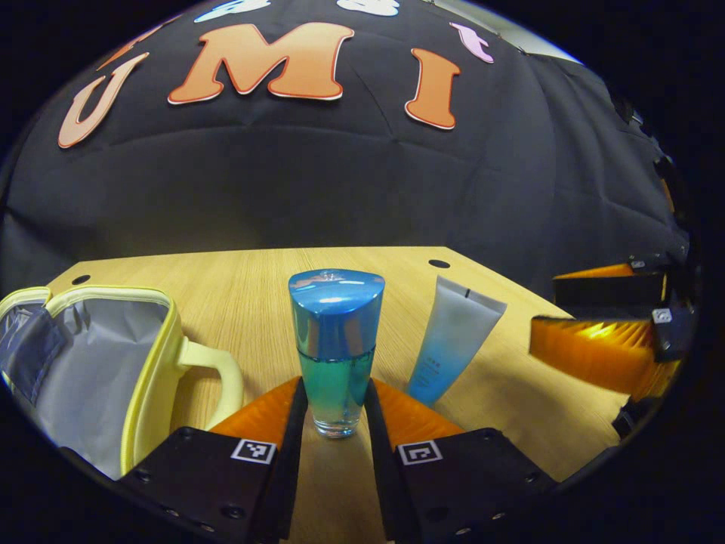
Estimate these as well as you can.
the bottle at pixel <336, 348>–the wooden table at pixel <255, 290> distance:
313 millimeters
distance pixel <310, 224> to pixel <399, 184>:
247 millimeters
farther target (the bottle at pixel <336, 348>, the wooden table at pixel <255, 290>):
The wooden table
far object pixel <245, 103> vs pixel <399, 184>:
Pixel <399, 184>
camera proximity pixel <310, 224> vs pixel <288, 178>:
Pixel <288, 178>
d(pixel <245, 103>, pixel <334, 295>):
519 millimeters
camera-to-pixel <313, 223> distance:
541 millimeters
